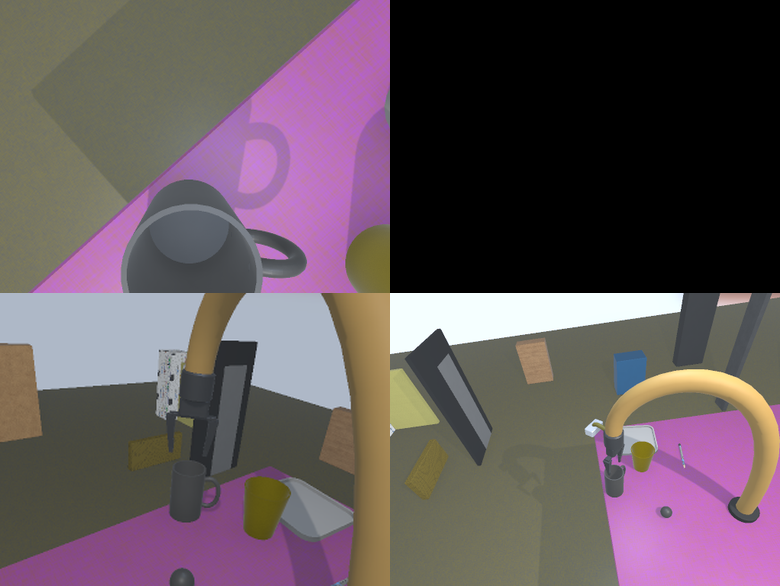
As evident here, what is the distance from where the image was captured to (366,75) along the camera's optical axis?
11.39 inches

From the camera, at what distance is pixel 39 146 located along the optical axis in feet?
3.739

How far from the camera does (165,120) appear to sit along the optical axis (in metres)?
1.151

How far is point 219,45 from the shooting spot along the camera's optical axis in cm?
115.3

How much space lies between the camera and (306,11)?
3.808ft

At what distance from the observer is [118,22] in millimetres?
1142

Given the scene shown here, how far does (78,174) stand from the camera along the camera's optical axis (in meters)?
1.145

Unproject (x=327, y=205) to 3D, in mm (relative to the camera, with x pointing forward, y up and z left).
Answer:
(290, -48, -107)

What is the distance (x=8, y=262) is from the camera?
1.142 meters

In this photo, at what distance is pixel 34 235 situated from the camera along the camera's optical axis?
1.143m

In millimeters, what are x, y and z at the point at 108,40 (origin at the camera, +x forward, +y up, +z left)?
(1142, 352, 289)

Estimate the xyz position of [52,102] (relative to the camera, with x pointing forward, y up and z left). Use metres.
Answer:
(1.139, 0.145, 0.479)
